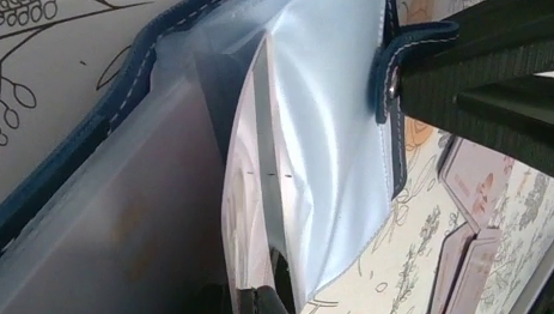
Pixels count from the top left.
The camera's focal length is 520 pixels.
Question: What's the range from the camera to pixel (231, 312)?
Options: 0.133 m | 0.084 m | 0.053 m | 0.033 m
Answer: 0.084 m

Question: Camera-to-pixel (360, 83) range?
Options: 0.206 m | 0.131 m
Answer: 0.131 m

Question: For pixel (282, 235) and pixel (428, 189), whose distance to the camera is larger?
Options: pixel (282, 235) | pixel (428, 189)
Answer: pixel (428, 189)

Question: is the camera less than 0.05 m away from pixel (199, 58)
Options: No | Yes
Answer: No

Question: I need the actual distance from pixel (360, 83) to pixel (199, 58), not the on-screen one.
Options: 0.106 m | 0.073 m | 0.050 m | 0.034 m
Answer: 0.050 m

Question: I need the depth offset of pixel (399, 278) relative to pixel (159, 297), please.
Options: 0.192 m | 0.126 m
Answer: 0.126 m

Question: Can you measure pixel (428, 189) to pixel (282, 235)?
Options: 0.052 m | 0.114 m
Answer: 0.114 m

